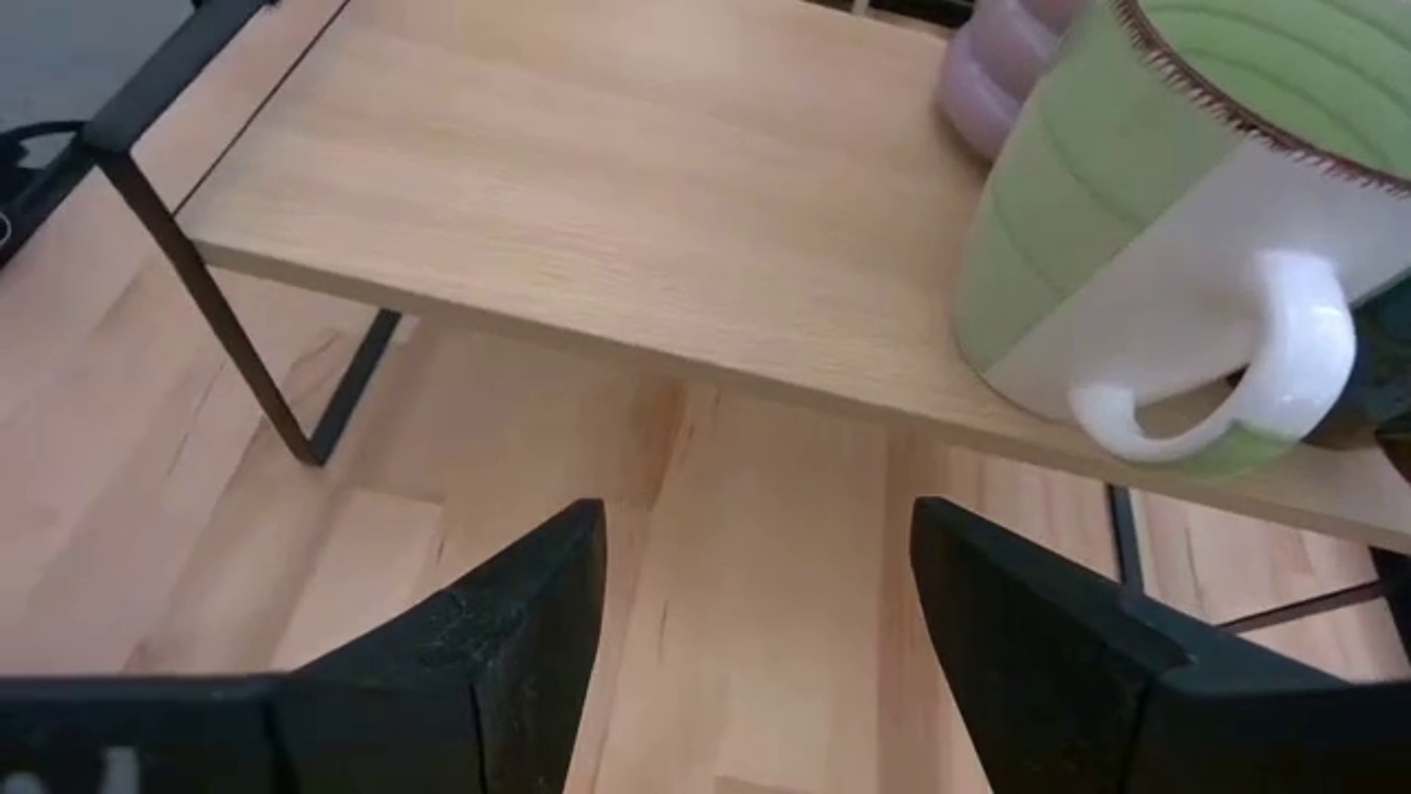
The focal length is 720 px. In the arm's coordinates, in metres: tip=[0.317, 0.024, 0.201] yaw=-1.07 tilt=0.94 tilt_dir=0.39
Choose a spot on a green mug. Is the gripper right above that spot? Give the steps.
Green mug: pixel (1147, 245)
Spot straight below the gripper: (643, 731)
Gap right in the image ~ 0.081 m
Gap up in the image ~ 0.061 m
Image right, in the arm's axes = (cos(yaw), sin(yaw)) = (cos(-1.07), sin(-1.07)) = (0.480, -0.877)
Image up, in the arm's axes = (-sin(yaw), cos(yaw)) = (0.877, 0.480)
Move = gap right * image right + gap up * image up = 0.081 * (0.480, -0.877) + 0.061 * (0.877, 0.480) = (0.092, -0.042) m
Goal = tip + move = (0.317, 0.024) + (0.092, -0.042) = (0.409, -0.018) m
Length of the move = sqrt(0.092**2 + (-0.042)**2) = 0.101 m
Lined up (within 0.02 m)? 0.101 >= 0.02, so no
